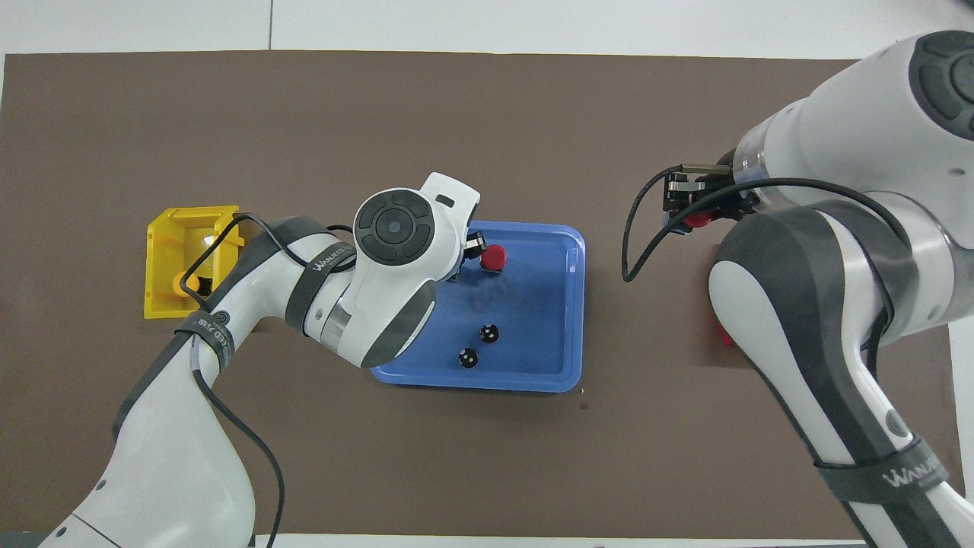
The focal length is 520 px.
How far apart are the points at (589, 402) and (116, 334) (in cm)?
76.8
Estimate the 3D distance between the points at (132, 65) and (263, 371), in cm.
57.3
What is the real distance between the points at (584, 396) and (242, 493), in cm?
56.8
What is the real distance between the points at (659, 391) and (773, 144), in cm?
53.5
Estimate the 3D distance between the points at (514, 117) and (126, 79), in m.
0.662
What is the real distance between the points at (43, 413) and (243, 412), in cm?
32.7
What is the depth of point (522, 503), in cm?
81.4
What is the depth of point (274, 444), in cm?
82.0
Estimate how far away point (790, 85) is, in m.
0.888
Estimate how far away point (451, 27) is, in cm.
91.2
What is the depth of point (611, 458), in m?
0.822
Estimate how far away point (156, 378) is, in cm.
40.1
